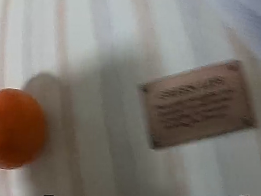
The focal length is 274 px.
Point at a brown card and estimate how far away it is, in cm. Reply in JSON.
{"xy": [198, 104], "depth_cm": 18.1}
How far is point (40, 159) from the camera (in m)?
0.218
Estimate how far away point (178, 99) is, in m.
0.186
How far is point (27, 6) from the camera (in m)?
0.251
